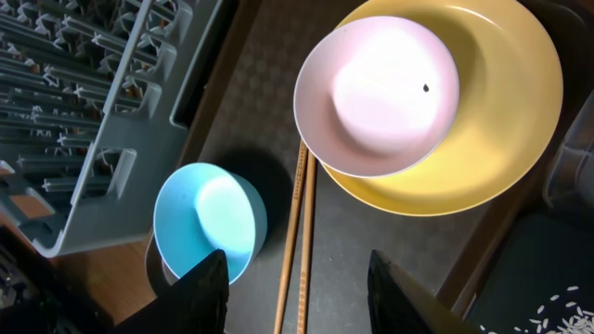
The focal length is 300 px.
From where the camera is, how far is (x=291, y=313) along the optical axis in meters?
0.29

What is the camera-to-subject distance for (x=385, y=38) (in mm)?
235

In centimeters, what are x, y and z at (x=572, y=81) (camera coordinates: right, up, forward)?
(19.9, 6.0, 21.3)

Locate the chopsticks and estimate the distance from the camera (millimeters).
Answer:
[307, 206], 286 millimeters

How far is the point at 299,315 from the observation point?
290mm

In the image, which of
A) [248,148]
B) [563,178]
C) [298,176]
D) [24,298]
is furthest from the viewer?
[24,298]

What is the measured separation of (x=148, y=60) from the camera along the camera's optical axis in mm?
274

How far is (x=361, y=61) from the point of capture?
259 mm

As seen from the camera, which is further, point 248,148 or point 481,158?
point 248,148

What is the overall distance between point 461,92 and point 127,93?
0.962 ft

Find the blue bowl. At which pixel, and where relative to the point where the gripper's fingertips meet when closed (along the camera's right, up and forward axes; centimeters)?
[209, 223], offset (-9.4, -2.9, 24.0)

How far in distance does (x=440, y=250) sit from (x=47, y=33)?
22.63 inches

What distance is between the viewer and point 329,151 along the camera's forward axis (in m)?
0.25

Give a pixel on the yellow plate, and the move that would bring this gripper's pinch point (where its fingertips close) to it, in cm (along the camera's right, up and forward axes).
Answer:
[501,139], offset (15.9, 5.5, 13.3)

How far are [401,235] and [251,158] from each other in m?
0.16

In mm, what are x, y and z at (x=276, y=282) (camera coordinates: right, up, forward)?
(-18, -117, 302)

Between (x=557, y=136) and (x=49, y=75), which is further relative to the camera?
(x=49, y=75)

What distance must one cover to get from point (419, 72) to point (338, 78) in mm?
67

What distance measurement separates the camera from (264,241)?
12.11 inches

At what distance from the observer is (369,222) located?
26.8 centimetres
